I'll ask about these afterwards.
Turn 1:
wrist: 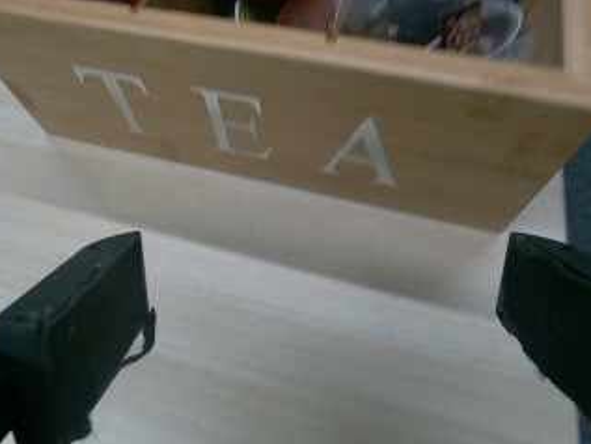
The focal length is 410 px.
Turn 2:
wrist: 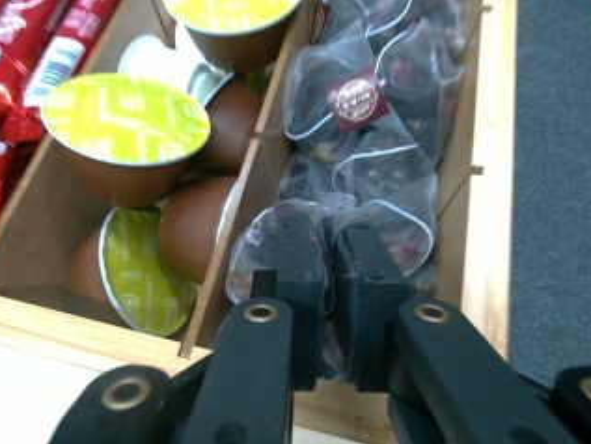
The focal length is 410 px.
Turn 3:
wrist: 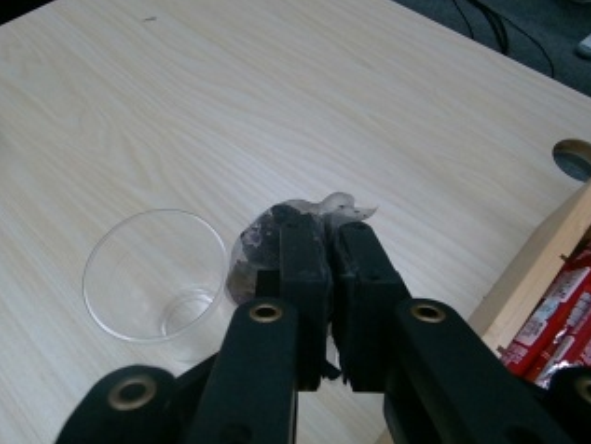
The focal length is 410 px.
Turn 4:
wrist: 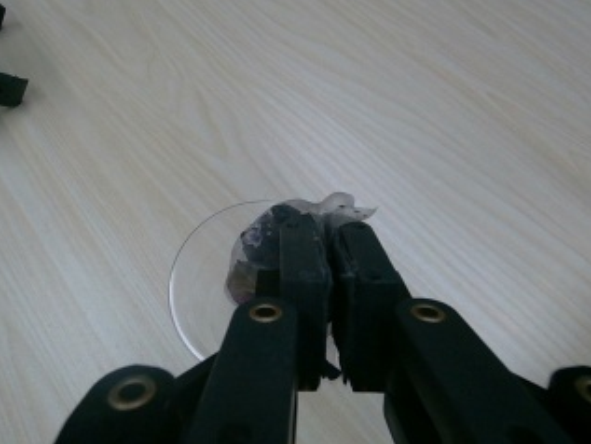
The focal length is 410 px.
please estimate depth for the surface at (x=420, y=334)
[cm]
The surface at (x=420, y=334) sits about 6.7 centimeters away.
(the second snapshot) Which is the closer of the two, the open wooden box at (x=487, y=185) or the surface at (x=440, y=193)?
Looks like the open wooden box at (x=487, y=185).
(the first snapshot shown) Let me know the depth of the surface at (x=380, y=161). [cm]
Approximately 15.5 centimeters.
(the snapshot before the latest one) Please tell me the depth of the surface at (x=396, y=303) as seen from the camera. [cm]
I'd say 7.8 centimeters.
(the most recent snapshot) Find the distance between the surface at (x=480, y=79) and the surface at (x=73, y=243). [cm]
Looks like 32.3 centimeters.
